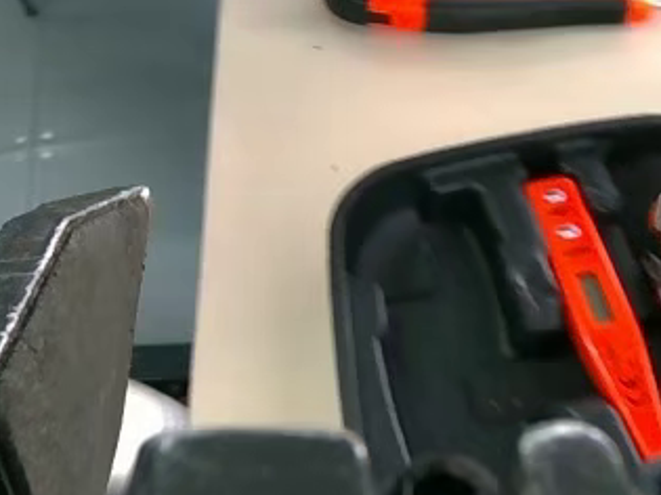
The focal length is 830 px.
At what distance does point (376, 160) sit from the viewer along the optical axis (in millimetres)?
294

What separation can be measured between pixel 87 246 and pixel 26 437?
0.80 inches

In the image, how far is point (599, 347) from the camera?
231mm

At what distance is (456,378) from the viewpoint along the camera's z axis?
24.2 centimetres

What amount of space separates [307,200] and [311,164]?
0.02 m

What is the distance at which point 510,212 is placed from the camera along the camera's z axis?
25.5 centimetres

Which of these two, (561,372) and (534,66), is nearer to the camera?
(561,372)

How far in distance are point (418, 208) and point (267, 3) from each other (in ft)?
0.45

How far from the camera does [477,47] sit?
32.1cm

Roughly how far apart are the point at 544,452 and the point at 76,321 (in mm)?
44

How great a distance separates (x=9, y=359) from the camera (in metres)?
0.06

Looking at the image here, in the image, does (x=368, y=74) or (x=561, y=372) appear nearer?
(x=561, y=372)

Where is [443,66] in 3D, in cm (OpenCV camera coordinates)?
(4.4, -7.0, 31.6)

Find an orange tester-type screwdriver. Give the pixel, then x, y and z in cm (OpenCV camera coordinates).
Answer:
(590, 321), at (7.4, 2.1, 23.5)

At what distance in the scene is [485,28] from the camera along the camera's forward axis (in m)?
0.32

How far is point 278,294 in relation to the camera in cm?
26.3

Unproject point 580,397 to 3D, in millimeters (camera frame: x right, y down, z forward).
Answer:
(70, 42, 233)
